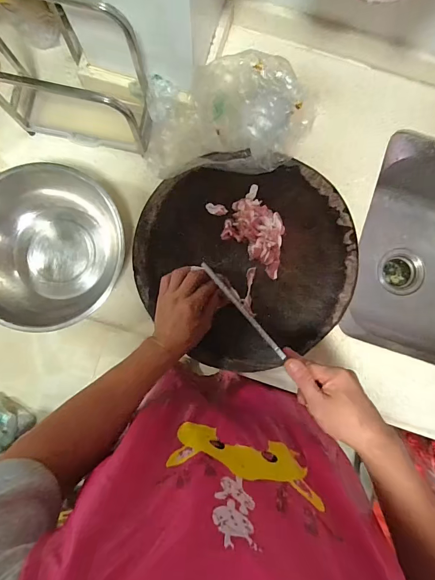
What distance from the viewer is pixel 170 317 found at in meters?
0.497

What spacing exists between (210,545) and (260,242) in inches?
16.53

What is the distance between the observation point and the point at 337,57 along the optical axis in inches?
25.32

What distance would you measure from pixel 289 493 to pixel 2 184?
58.4cm

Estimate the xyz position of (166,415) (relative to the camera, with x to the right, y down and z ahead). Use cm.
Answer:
(-6.7, 16.2, 45.5)

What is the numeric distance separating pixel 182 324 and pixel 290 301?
0.194 metres

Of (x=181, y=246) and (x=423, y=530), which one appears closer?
(x=423, y=530)

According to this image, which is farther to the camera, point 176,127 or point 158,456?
point 176,127

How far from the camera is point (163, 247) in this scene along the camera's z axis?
0.576m

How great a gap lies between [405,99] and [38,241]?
710 mm

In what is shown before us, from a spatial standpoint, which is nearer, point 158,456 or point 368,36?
point 158,456

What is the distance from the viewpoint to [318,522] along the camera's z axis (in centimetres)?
30.5

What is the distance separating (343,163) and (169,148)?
0.320 meters

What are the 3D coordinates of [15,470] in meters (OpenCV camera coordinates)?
(-0.194, 0.172, 0.330)

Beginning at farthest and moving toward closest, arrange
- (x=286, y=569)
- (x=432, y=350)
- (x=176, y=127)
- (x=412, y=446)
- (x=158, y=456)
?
1. (x=412, y=446)
2. (x=432, y=350)
3. (x=176, y=127)
4. (x=158, y=456)
5. (x=286, y=569)

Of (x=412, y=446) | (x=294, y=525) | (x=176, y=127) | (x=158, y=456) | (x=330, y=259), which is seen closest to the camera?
(x=294, y=525)

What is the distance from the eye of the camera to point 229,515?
26.1 cm

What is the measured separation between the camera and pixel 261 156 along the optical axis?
540 mm

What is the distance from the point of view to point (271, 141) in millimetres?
543

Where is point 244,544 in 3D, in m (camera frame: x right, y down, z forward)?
(0.017, 0.167, 0.235)

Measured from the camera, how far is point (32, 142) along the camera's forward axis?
62.0 centimetres

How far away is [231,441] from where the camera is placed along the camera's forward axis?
1.330 feet

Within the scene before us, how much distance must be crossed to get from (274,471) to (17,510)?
0.774 ft
